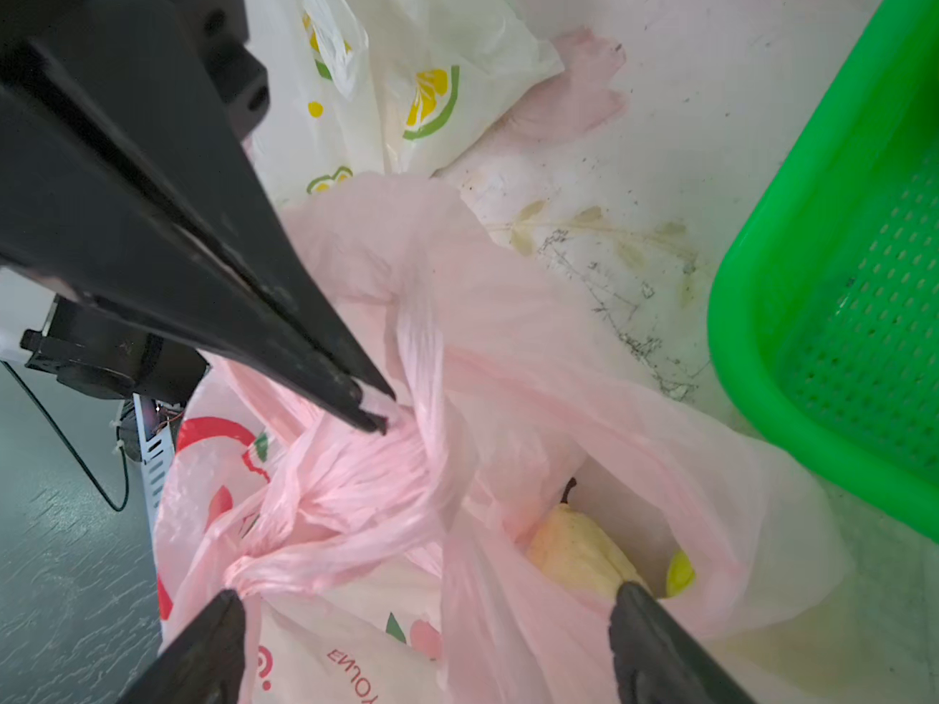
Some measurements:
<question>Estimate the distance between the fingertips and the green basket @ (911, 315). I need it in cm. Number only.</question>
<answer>32</answer>
